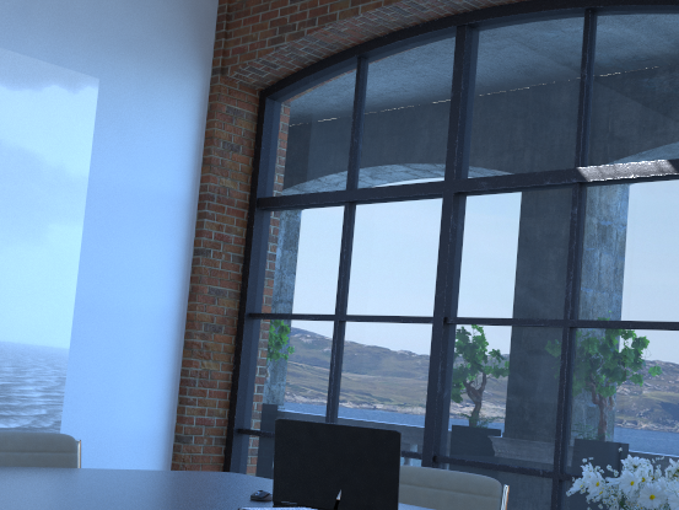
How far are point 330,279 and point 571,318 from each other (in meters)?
1.88

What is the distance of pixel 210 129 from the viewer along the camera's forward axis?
778cm

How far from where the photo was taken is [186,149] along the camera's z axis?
769cm

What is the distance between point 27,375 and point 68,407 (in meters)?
0.37

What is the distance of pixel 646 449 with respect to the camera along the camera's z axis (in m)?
5.72

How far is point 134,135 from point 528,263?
2.81 metres

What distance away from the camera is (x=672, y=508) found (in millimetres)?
2229

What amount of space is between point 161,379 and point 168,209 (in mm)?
1185

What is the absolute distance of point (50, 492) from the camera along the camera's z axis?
10.3 ft

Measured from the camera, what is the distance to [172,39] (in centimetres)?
763

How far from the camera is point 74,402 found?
22.8ft

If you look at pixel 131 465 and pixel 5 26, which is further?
pixel 131 465

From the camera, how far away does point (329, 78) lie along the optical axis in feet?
25.4

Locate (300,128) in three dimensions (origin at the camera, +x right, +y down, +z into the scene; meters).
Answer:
(-0.29, -0.91, 7.86)

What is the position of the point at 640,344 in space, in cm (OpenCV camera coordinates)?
(157, 47, 583)

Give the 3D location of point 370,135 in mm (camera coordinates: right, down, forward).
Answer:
(201, -799, 7380)

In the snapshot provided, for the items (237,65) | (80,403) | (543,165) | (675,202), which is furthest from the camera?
(237,65)

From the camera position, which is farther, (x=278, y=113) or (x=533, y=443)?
(x=278, y=113)

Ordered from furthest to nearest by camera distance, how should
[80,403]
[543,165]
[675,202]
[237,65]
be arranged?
[237,65]
[80,403]
[543,165]
[675,202]

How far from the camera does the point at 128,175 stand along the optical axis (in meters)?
7.31

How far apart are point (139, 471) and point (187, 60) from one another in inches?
166

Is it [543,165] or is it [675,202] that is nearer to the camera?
[675,202]

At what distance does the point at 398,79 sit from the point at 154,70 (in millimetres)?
1687
